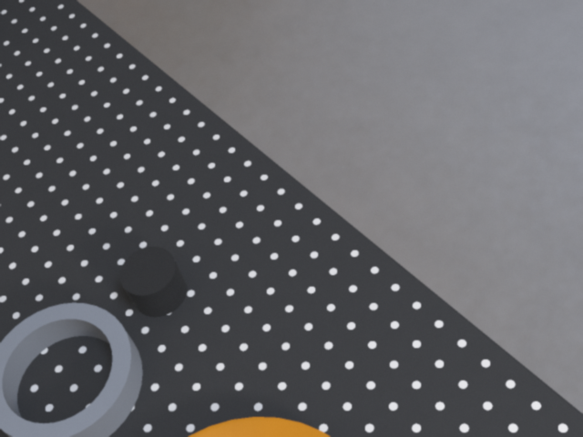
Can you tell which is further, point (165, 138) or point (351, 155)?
point (351, 155)

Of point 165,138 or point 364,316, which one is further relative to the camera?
point 165,138

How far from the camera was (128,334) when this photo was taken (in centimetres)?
65.6

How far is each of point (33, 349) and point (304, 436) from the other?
0.209 metres

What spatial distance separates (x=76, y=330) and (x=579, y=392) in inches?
35.37

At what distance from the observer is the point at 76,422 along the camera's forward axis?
596 mm

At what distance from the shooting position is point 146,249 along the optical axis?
2.163ft

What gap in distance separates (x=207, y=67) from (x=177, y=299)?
126.9 cm

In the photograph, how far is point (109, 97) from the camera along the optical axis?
2.621 ft

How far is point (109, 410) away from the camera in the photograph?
23.59 inches

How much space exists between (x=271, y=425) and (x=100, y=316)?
0.147 metres

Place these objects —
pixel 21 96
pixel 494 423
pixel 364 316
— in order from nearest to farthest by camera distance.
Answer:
pixel 494 423, pixel 364 316, pixel 21 96

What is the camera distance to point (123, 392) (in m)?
0.606

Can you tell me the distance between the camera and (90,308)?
2.119 feet

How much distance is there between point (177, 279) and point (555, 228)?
0.993 metres

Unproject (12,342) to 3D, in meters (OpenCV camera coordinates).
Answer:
(-0.189, 0.084, 0.641)

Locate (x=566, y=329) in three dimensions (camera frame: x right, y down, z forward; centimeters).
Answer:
(40.7, 16.4, 140.2)

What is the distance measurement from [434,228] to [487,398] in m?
0.979

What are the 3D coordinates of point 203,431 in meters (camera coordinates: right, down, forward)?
(-0.054, 0.131, 0.580)

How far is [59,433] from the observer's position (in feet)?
1.949

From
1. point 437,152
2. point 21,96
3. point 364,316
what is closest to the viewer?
point 364,316

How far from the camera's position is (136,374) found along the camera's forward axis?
623 millimetres
